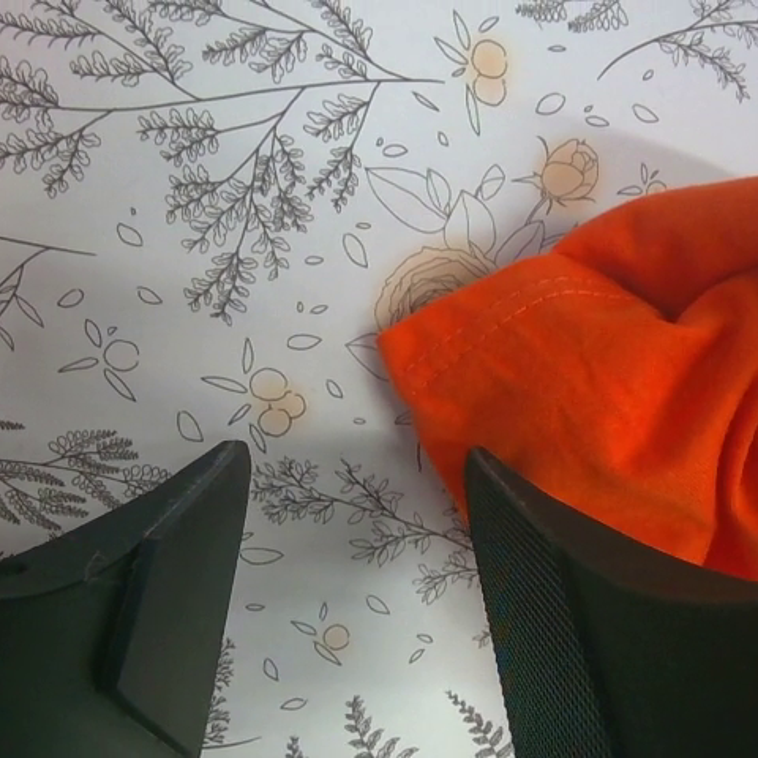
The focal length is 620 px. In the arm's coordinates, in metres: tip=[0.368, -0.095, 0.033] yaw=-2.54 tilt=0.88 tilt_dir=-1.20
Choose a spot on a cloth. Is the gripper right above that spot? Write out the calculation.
Cloth: at (670, 370)
Spot straight below the gripper: (336, 450)
Offset right in the image ≈ 0.059 m
Offset up in the image ≈ 0.022 m
Image right, in the arm's axes = (cos(yaw), sin(yaw)) = (cos(-2.54), sin(-2.54)) = (-0.824, -0.566)
Image up, in the arm's axes = (-sin(yaw), cos(yaw)) = (0.566, -0.824)
Move = offset right × image right + offset up × image up = 0.059 × (-0.824, -0.566) + 0.022 × (0.566, -0.824) = (-0.036, -0.052) m
Goal = tip + move = (0.368, -0.095) + (-0.036, -0.052) = (0.332, -0.147) m
Distance to move = √((-0.036)² + (-0.052)²) = 0.063 m
Lined up (within 0.02 m)? 0.063 ≥ 0.02, so no
